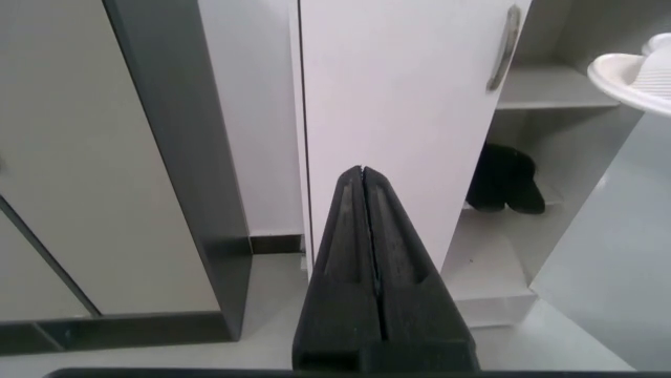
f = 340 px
Give me the range from the camera to pixel [575, 87].
A. 51 cm
B. 125 cm
C. 197 cm
D. 80 cm
A
Is pixel [504, 361] at a shallower depth than pixel [50, 188]?
A. No
B. Yes
A
is pixel [81, 342] more distant from the lens than pixel [36, 197]
A. Yes
B. No
A
I'd like to know the distance between pixel [80, 235] and pixel [504, 361].
A. 156 cm
B. 84 cm
B
In this picture, how far from the camera is pixel [225, 20]?
A. 199 cm
B. 58 cm
C. 108 cm
B
